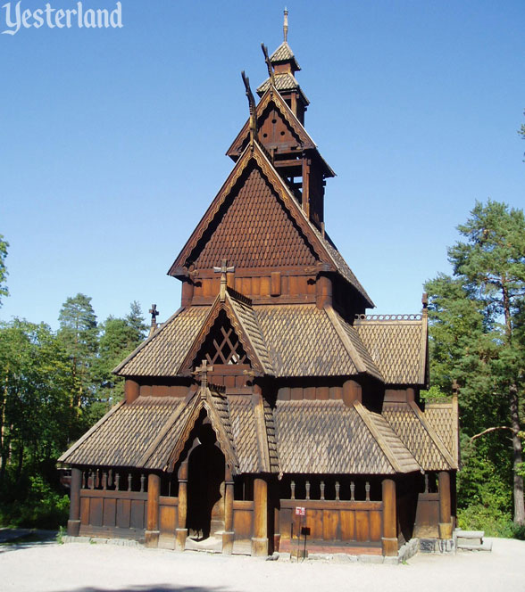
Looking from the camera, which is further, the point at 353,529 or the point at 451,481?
the point at 451,481

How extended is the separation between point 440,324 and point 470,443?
12.7 metres

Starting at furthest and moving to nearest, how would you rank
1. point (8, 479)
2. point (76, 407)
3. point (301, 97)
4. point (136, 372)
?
point (76, 407), point (8, 479), point (301, 97), point (136, 372)

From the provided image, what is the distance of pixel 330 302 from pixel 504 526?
19.5 metres

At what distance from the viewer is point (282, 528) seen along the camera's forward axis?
20781 mm

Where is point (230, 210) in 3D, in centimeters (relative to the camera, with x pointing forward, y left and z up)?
(2603, 119, 320)

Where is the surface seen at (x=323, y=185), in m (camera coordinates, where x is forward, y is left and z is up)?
(30.23, -2.67, 4.85)

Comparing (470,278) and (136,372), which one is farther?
(470,278)

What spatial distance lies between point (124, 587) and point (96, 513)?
757 centimetres

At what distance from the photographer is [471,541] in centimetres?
2588

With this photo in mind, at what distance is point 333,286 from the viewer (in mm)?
24938

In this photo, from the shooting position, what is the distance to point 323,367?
22266 mm

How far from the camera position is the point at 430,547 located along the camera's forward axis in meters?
23.1

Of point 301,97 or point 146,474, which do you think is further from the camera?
point 301,97

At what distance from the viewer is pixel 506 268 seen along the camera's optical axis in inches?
1658

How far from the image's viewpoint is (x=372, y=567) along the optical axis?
19000mm

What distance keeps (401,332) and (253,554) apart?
1069 cm

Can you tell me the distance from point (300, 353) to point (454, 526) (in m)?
9.31

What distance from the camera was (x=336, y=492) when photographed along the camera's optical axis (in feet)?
67.5

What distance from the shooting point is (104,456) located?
73.2 feet

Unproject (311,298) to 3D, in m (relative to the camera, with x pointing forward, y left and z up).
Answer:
(24.77, -1.74, -0.08)

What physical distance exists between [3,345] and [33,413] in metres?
5.13

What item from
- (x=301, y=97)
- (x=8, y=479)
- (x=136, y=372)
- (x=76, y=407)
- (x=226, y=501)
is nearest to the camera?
(x=226, y=501)
